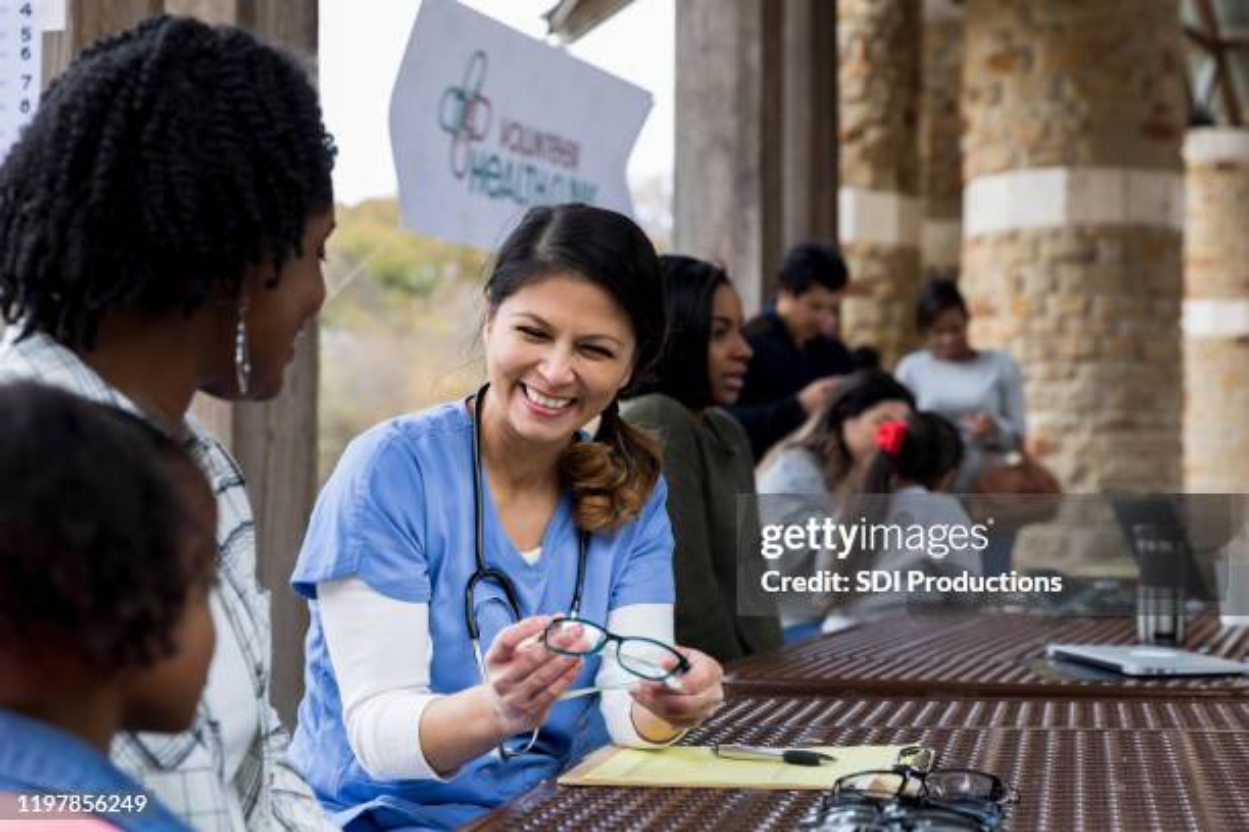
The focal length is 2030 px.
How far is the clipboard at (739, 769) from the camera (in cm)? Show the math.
Edges: (576, 764), (916, 762)
True size parallel to the image plane ≈ 33.6 cm
Size in the image = √((916 − 576)² + (764 − 762)²) = 340 px
Distance from the camera = focal length × true size / size in the image = 2030 × 33.6 / 340 = 200.6 cm
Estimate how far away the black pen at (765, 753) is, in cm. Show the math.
Edges: (712, 751), (835, 759)
True size parallel to the image plane ≈ 12.6 cm
Size in the image = √((835 − 712)² + (759 − 751)²) = 123 px
Distance from the camera = focal length × true size / size in the image = 2030 × 12.6 / 123 = 208.0 cm
